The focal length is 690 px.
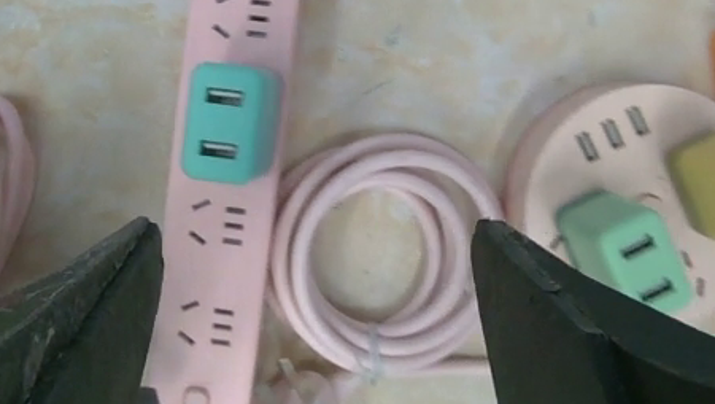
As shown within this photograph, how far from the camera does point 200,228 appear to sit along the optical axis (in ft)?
0.92

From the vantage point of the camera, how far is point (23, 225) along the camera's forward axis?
1.001 ft

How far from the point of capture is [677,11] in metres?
0.31

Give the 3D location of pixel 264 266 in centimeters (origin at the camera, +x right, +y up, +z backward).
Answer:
(-3.8, -2.6, -28.1)

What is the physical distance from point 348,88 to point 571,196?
0.347 ft

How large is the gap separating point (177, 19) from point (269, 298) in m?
0.13

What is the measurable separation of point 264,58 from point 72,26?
9.3cm

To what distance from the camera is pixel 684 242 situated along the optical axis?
29.7cm

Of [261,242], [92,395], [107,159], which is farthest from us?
[107,159]

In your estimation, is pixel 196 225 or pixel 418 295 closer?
pixel 196 225

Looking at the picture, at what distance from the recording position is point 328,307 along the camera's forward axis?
30.4 centimetres

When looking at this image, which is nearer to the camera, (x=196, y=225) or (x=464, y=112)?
(x=196, y=225)

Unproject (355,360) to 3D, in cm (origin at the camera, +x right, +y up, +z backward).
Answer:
(-0.1, -6.7, -30.0)

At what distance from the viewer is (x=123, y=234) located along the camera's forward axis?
0.13m

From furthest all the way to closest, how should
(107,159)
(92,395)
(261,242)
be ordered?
(107,159), (261,242), (92,395)

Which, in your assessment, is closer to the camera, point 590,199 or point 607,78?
point 590,199

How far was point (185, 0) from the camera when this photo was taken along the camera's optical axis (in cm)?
29.3

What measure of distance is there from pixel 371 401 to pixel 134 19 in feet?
0.67

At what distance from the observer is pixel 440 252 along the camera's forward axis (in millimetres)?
312

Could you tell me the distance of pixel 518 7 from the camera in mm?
304

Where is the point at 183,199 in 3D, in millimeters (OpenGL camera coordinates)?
(-71, 1, -278)

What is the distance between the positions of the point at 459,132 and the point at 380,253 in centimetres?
6.6

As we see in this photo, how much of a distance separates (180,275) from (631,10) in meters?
0.23
